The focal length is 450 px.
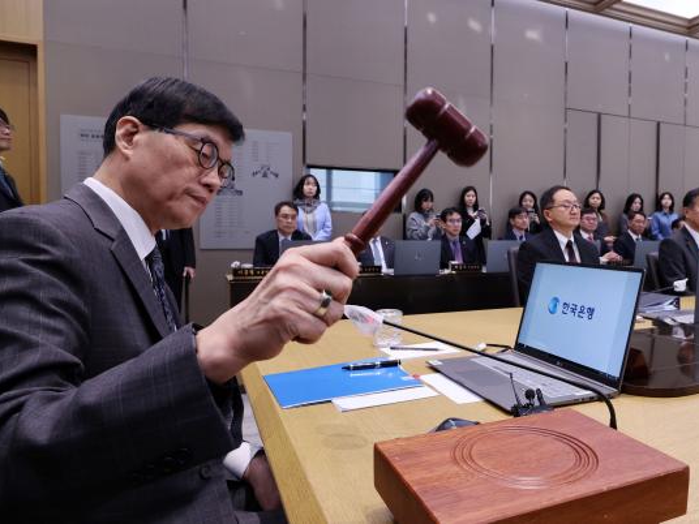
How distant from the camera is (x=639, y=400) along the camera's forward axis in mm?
1038

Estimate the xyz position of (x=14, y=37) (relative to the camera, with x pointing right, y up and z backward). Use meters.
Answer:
(-2.97, 2.00, -4.03)

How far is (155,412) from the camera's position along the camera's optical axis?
20.4 inches

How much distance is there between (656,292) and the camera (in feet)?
7.84

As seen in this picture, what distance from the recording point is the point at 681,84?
7.04m

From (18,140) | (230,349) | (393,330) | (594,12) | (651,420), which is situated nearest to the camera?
(230,349)

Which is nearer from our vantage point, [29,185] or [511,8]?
[29,185]

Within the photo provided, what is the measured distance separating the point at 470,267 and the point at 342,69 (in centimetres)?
283

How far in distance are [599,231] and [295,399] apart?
6.03 meters

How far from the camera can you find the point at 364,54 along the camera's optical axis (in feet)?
17.4

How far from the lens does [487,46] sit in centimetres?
590

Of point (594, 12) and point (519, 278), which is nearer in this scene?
point (519, 278)

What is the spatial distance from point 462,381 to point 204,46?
4.72 m

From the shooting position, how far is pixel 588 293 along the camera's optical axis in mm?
1115

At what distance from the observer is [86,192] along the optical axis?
0.84 metres

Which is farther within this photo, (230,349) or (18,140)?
(18,140)

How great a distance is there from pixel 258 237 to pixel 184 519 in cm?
372

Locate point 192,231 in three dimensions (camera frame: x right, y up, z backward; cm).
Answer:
(-158, 31, -457)

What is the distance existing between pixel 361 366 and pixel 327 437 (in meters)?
0.41

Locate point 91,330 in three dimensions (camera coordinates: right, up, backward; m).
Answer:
(-0.39, -0.10, -0.68)

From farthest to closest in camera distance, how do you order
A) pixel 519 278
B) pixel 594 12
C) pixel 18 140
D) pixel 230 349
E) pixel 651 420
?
pixel 594 12, pixel 18 140, pixel 519 278, pixel 651 420, pixel 230 349

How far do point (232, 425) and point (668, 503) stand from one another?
0.71 m

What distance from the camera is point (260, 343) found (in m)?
0.54
